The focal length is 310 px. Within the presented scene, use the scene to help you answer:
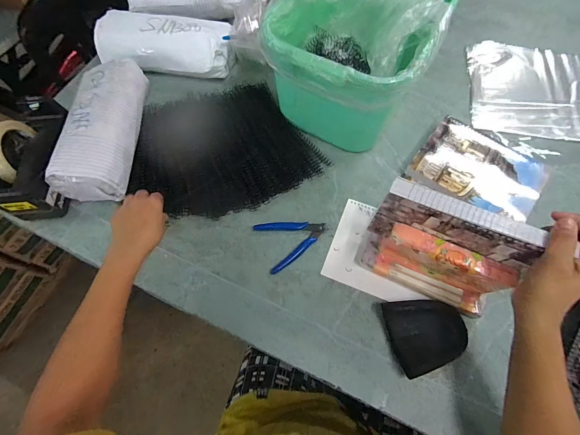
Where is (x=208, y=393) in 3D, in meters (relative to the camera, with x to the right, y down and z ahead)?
(-0.340, 0.729, 1.272)

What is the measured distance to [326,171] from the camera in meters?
0.57

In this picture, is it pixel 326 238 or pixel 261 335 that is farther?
pixel 326 238

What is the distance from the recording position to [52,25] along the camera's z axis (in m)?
0.92

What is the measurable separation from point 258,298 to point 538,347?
13.72 inches

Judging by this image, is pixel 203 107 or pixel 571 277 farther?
pixel 203 107

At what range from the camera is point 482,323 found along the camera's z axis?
0.45m

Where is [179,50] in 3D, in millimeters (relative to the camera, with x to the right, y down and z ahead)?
(-220, -332, 613)

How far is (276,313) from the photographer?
470mm

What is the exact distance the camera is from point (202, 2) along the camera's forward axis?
27.12 inches

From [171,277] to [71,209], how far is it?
237mm

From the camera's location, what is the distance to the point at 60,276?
53.25 inches

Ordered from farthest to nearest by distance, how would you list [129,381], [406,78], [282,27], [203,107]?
[129,381], [203,107], [282,27], [406,78]

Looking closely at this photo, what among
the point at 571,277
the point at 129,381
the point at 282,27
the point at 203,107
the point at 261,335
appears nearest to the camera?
the point at 571,277

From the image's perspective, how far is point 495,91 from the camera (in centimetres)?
65.3

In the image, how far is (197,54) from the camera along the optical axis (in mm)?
608

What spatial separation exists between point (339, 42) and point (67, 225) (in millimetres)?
610

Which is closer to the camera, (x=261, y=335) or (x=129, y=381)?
(x=261, y=335)

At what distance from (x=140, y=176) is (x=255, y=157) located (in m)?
0.20

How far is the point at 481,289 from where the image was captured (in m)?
0.43

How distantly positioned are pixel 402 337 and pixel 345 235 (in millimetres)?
176

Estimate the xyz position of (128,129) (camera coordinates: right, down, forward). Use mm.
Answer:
(-282, -153, 535)

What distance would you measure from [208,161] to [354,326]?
36.9 centimetres
